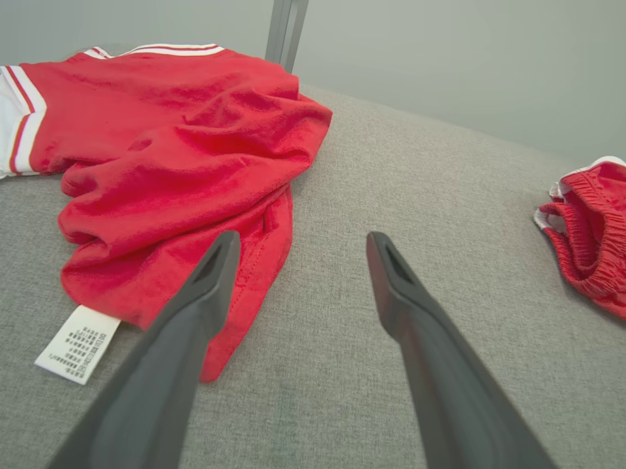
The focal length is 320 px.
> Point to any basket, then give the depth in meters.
I'd need a view that shows the basket, and this one doesn't.
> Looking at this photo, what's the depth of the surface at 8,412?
I'd say 0.126 m.
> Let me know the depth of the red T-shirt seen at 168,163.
About 0.173 m.
